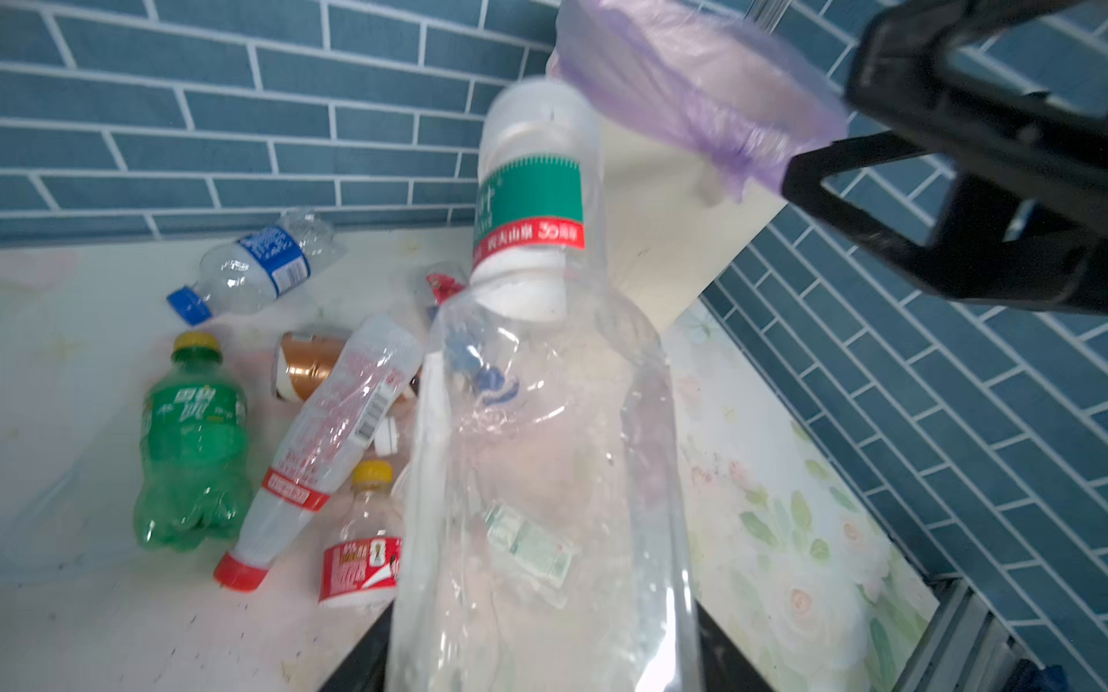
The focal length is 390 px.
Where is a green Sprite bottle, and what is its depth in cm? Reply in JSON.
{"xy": [194, 498], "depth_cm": 25.9}
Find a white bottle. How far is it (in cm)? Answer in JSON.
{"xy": [255, 267], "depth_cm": 37.0}
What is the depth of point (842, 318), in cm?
58.1
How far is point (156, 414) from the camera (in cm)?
27.2
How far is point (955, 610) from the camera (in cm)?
50.7
